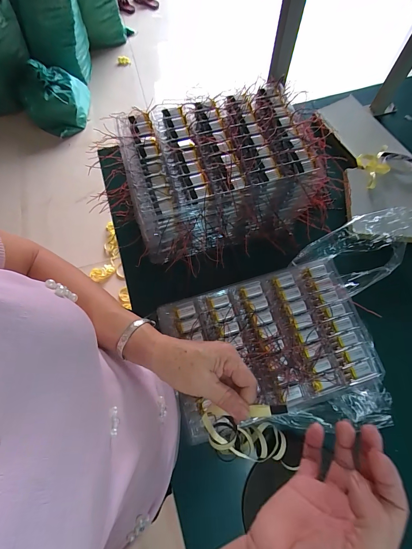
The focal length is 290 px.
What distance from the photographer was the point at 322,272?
0.500m

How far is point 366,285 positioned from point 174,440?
0.473 meters

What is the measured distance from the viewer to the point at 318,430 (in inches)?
10.43

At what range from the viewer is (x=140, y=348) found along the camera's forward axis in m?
0.303

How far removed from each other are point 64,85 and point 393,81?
82.98 inches

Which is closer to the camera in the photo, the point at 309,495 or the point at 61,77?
the point at 309,495

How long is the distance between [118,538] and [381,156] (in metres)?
0.823

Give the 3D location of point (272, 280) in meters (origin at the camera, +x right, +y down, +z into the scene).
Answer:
(0.117, 0.011, 0.501)

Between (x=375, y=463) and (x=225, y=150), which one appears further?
(x=225, y=150)

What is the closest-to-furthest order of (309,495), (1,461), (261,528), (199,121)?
(1,461)
(261,528)
(309,495)
(199,121)

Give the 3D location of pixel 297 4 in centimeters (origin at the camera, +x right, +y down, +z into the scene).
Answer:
(12.9, -37.9, 40.1)

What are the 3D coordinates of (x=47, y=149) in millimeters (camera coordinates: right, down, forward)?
(-1203, -951, 2172)

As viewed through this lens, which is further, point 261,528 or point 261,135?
point 261,135

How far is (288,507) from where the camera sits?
21.9 centimetres

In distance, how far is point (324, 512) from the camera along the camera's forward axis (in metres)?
0.222

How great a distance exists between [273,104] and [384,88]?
409mm

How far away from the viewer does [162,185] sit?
47.3 cm

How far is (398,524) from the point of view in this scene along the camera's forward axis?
0.681ft

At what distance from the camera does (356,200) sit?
0.634 meters

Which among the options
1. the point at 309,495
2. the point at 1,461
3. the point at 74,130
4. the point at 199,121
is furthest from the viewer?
the point at 74,130

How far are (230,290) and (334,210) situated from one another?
13.65 inches

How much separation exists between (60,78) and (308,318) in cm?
242.7

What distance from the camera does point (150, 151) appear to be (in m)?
0.489
